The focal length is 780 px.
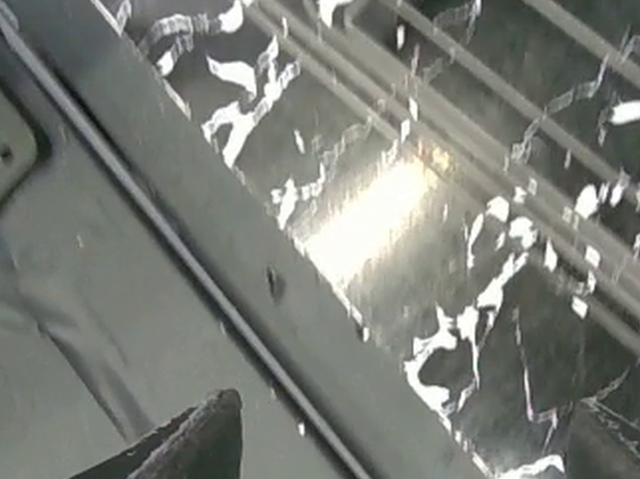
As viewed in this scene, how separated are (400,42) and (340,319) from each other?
0.11 meters

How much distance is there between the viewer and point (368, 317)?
29.1 centimetres

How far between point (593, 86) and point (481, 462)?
14.0 centimetres

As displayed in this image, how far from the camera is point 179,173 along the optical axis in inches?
12.83

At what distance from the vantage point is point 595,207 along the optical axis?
0.27m

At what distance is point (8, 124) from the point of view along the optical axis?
343mm

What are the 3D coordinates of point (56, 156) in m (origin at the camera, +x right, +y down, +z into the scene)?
(-0.108, -0.034, 0.341)

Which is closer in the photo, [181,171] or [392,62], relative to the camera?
[392,62]

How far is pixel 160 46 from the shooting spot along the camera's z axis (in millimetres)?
333

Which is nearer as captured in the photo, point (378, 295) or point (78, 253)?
point (378, 295)

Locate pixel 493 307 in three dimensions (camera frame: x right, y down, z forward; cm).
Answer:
(6.3, 2.5, 27.7)

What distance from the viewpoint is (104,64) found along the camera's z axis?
13.50 inches

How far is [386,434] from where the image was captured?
28.5 cm

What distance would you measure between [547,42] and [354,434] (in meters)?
0.16

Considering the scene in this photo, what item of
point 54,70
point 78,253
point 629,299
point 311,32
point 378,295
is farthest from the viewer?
point 54,70

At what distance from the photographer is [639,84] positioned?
0.27 meters

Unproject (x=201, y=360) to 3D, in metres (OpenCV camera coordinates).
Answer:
(-0.046, 0.048, 0.309)

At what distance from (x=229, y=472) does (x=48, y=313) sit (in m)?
0.21

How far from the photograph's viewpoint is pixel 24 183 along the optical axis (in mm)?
343

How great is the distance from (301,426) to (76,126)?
160 millimetres

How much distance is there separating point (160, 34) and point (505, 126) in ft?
0.48

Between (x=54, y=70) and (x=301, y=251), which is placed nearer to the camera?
(x=301, y=251)

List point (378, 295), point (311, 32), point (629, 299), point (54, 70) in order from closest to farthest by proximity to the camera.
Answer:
point (629, 299) → point (378, 295) → point (311, 32) → point (54, 70)
